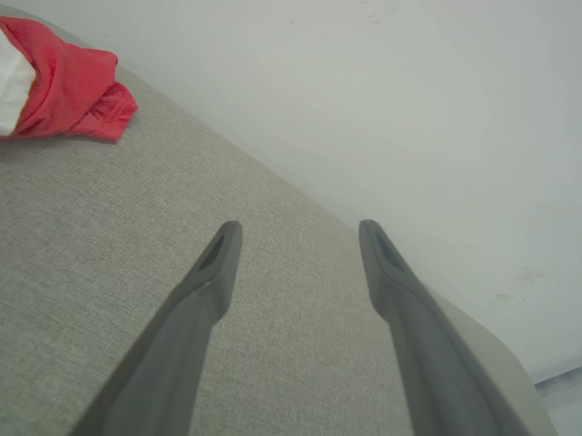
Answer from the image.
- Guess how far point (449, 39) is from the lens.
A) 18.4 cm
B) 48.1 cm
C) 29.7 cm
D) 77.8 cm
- B) 48.1 cm
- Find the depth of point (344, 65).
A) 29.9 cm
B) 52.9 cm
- B) 52.9 cm
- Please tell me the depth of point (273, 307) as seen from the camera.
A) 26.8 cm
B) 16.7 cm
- A) 26.8 cm
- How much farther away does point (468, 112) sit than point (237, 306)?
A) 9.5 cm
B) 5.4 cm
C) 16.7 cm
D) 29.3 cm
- D) 29.3 cm
